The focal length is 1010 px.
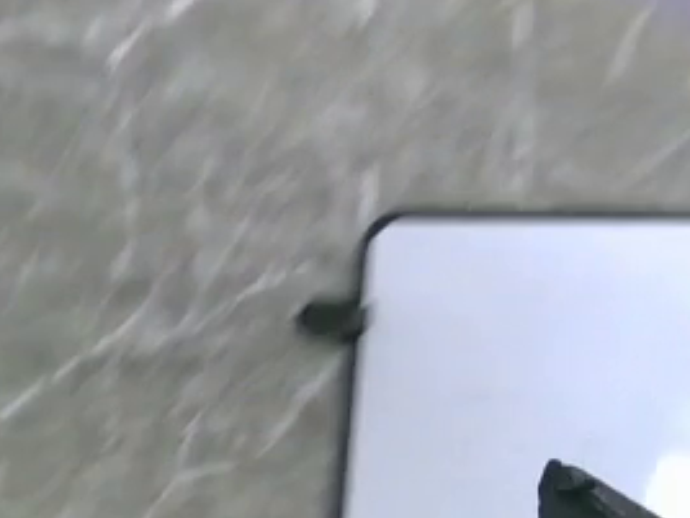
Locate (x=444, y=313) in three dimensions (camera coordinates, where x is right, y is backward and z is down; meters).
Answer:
(0.046, -0.476, 0.026)

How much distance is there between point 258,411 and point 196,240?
0.284 feet

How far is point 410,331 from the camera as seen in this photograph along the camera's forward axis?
478mm

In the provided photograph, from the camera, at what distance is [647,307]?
1.489 feet

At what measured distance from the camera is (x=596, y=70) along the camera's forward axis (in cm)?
62.3

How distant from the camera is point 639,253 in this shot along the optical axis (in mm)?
463

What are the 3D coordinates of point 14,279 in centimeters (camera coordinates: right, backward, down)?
(-14.7, -44.1, 0.9)

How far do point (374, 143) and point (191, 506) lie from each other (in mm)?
213

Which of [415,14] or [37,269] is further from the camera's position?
[415,14]

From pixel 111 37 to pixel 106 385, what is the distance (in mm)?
168

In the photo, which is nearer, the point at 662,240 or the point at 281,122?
the point at 662,240

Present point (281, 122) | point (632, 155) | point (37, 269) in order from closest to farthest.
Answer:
1. point (37, 269)
2. point (281, 122)
3. point (632, 155)

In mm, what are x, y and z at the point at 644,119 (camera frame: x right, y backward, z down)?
(180, -631, -82)

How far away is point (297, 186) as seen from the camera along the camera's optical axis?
0.515 m

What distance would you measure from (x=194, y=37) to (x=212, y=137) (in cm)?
5.2

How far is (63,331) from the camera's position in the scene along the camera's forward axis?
445mm

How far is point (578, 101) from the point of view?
24.06 inches

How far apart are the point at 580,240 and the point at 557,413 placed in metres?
0.081

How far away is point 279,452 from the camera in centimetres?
47.6

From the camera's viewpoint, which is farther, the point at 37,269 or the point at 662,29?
the point at 662,29

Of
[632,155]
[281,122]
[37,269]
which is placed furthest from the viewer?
[632,155]

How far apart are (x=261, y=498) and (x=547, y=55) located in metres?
0.313

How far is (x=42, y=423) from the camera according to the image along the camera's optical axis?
16.94 inches
